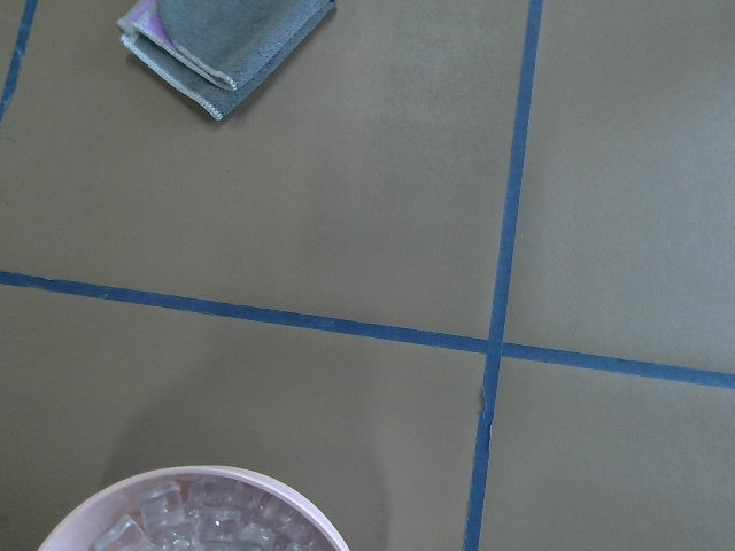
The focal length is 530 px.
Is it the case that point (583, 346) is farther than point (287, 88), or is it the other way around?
point (287, 88)

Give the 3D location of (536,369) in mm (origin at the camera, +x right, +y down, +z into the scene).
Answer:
(119, 68, 377)

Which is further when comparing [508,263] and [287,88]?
[287,88]

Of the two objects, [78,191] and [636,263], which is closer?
[636,263]

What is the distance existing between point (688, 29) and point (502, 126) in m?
0.163

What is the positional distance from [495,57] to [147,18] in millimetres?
271

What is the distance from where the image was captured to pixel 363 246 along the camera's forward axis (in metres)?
0.394

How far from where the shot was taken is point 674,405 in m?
0.369

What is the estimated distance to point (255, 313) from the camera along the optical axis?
0.391 m

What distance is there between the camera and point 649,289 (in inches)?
14.97

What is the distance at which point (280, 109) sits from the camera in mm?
410

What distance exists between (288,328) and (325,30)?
0.770 ft

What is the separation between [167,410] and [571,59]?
0.400 meters

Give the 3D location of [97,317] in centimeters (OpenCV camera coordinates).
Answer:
(-20.3, 3.3, 39.6)

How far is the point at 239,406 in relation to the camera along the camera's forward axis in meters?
0.382

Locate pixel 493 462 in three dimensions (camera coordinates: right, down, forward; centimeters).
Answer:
(8.6, 13.1, 37.0)

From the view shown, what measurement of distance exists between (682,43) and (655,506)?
1.117ft

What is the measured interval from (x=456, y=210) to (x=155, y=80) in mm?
257

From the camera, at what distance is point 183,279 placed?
39.7 centimetres

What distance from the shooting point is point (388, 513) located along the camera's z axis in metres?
0.368

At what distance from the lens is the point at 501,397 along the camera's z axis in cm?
37.5
